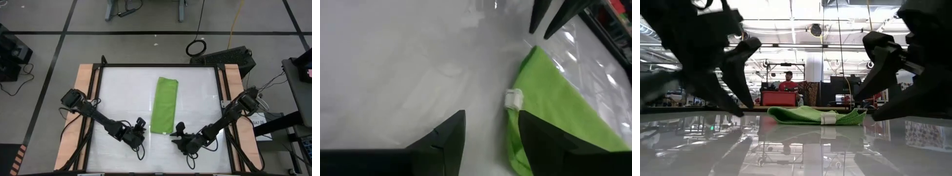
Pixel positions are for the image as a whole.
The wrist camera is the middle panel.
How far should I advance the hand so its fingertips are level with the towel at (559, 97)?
3.7 inches
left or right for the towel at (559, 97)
Right
